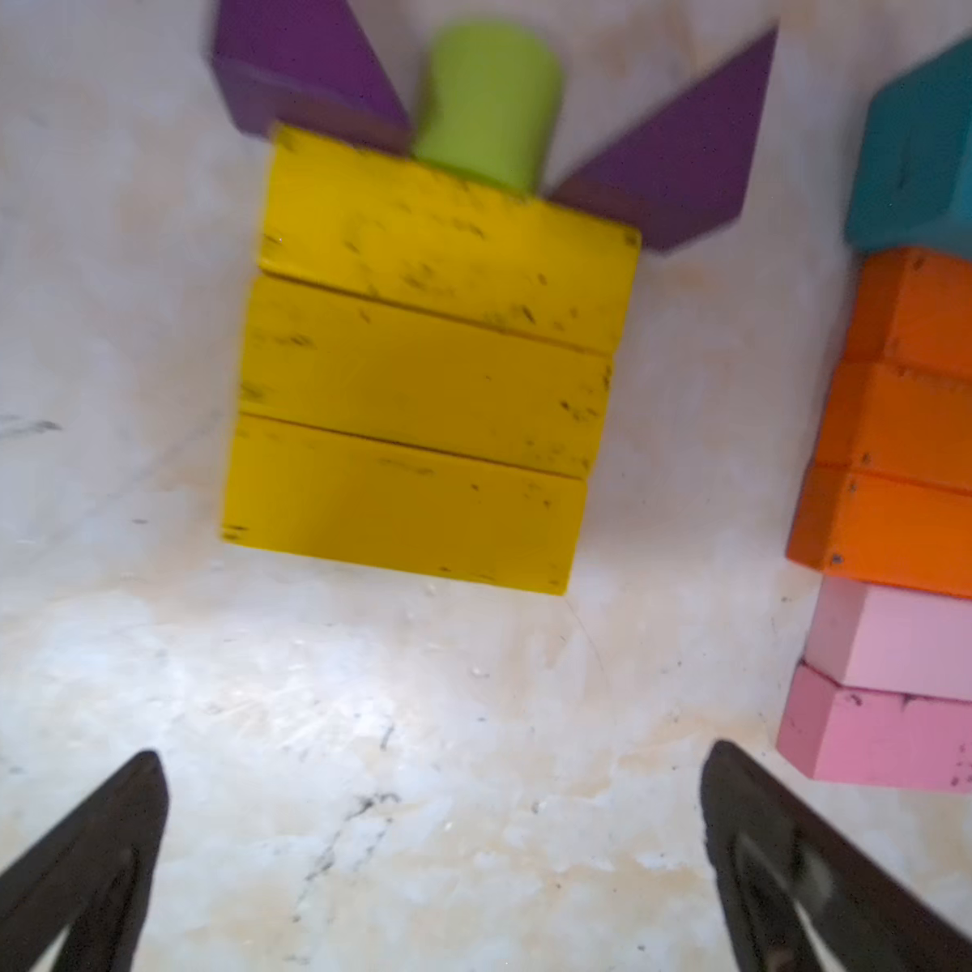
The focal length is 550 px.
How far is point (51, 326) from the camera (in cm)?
13.5
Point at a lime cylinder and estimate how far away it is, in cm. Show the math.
Position in the image: (484, 100)
Opposite edges: (424, 84), (556, 119)
Apparent size = √((556 − 424)² + (119 − 84)²) = 137 px
Physical size ≈ 3.3 cm
Distance from the camera = focal length × physical size / apparent size = 550 × 3.3 / 137 = 13.2 cm
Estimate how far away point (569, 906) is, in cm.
17.5
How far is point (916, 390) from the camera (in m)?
0.158
